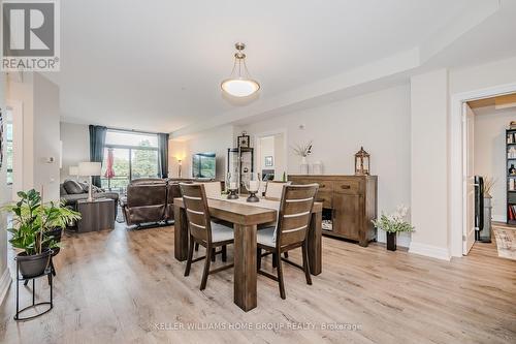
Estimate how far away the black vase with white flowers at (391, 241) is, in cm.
329.5
